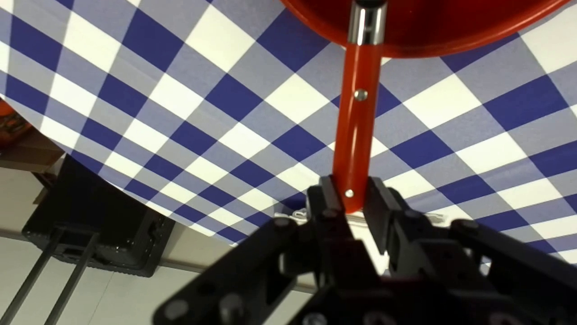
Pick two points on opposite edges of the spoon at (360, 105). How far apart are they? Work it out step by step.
Actual size ≈ 1.6 cm
Endpoints: (340, 103), (375, 107)
Apparent size = √((375 − 340)² + (107 − 103)²) = 35 px
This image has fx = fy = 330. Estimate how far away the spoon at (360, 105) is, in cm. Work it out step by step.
Depth = focal length × actual size ÷ apparent size = 330 × 1.6 ÷ 35 = 15.1 cm
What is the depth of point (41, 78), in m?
0.329
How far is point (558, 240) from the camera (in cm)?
38.2
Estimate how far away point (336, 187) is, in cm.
16.0
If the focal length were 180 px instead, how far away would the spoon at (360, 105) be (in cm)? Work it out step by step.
Depth = focal length × actual size ÷ apparent size = 180 × 1.6 ÷ 35 = 8.2 cm
